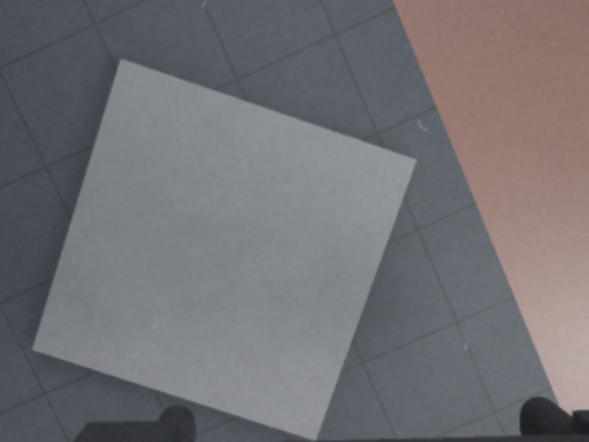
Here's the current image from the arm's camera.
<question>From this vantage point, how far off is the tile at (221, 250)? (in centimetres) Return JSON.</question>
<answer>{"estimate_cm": 16.7}</answer>
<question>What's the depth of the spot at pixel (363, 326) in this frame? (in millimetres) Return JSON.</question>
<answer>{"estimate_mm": 176}</answer>
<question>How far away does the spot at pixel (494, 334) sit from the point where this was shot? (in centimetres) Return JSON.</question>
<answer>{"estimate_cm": 17.9}</answer>
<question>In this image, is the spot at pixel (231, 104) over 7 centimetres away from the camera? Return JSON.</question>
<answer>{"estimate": true}</answer>
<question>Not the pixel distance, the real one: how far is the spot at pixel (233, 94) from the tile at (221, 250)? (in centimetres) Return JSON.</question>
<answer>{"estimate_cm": 4.9}</answer>
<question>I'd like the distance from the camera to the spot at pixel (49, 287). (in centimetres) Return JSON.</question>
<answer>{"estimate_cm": 16.9}</answer>
